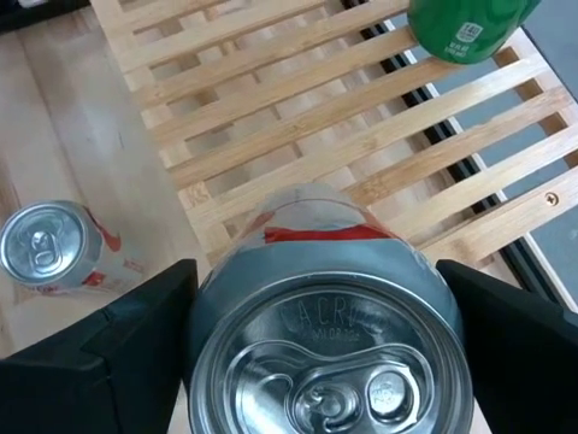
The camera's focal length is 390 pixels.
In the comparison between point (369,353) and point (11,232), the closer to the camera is point (369,353).
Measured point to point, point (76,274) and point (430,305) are 24.5 centimetres apart.
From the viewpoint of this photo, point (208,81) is 23.7 centimetres away.
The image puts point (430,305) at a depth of 7.3 centimetres.
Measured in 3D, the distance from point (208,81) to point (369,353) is 20.6 centimetres.
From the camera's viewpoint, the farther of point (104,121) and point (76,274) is point (104,121).
